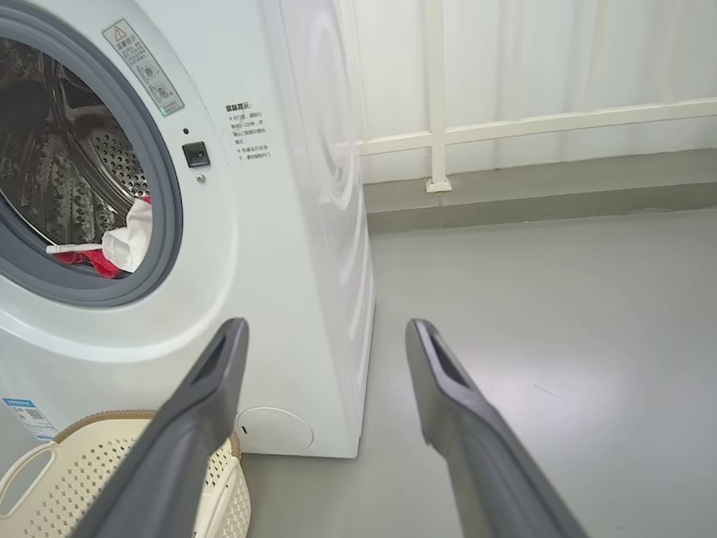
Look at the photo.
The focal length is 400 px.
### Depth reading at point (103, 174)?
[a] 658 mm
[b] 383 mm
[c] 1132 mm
a

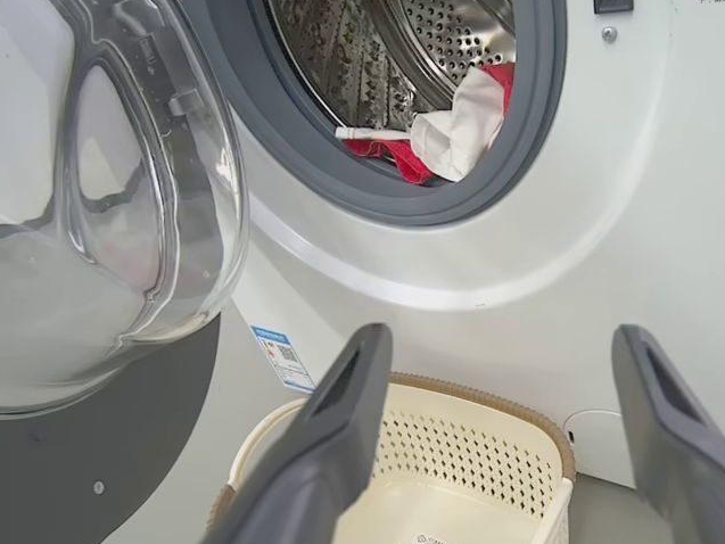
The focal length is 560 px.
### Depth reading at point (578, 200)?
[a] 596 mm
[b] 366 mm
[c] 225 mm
b

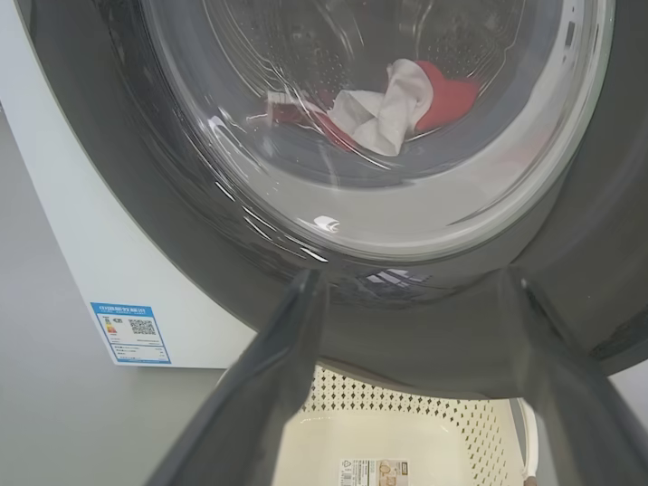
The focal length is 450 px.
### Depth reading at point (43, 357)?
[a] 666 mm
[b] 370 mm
a

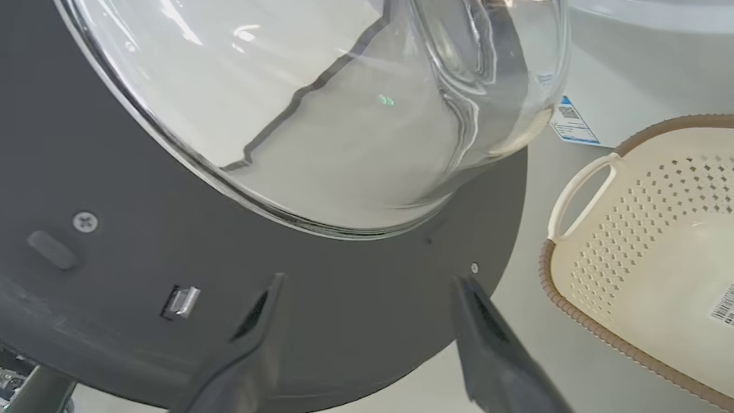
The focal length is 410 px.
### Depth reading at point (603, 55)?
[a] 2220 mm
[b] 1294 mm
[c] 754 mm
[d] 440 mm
d

